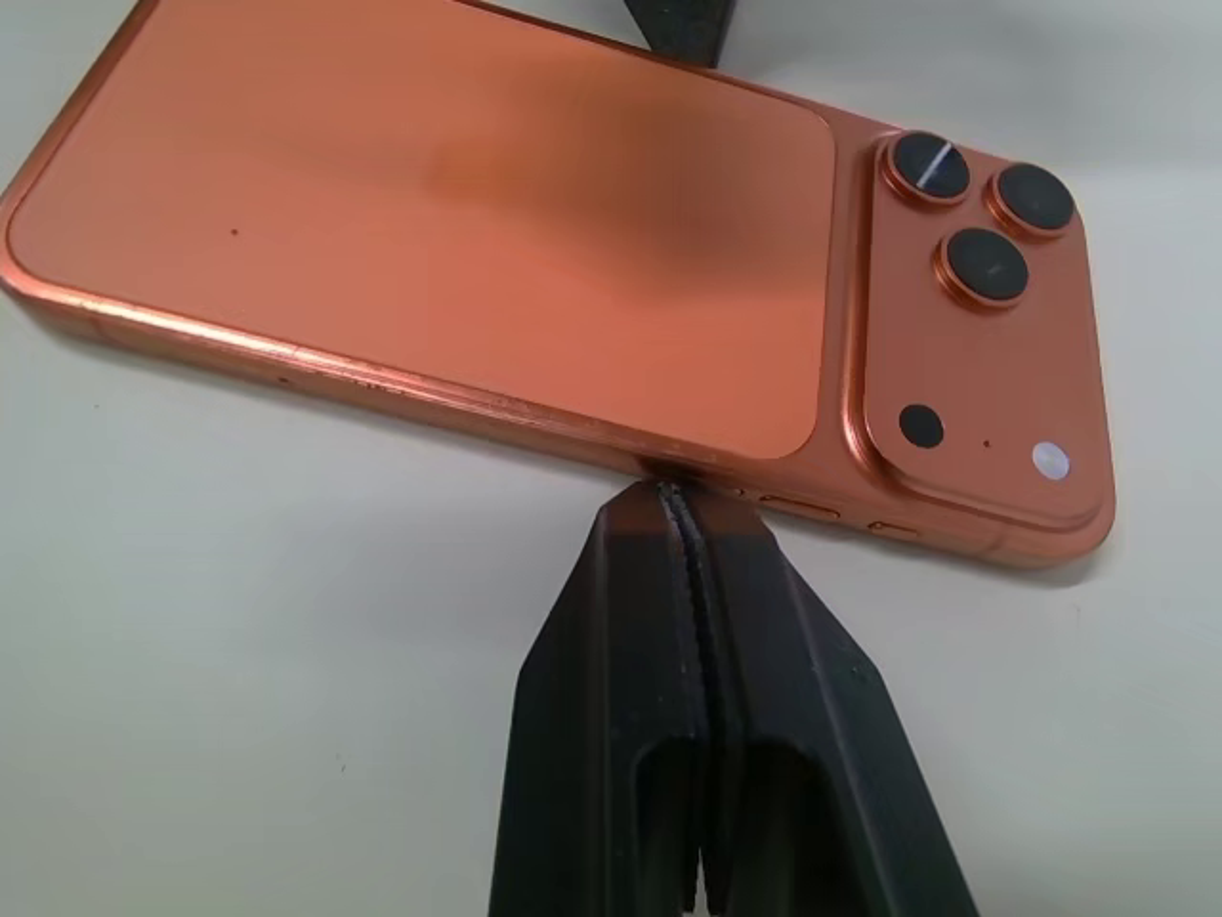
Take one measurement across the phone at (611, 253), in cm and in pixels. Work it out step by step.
Real span ≈ 14.9 cm
Edge pixels: (61, 114), (1101, 377)
Span in pixels = sqrt((1101 - 61)^2 + (377 - 114)^2) = 1073 px
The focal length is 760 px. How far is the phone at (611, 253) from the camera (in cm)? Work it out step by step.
Distance = focal length * real span / span in pixels = 760 * 14.9 / 1073 = 10.6 cm
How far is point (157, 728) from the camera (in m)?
0.09
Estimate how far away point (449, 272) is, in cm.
9.6
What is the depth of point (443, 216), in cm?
9.9
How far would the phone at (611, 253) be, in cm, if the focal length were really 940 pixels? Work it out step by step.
Distance = focal length * real span / span in pixels = 940 * 14.9 / 1073 = 13.1 cm
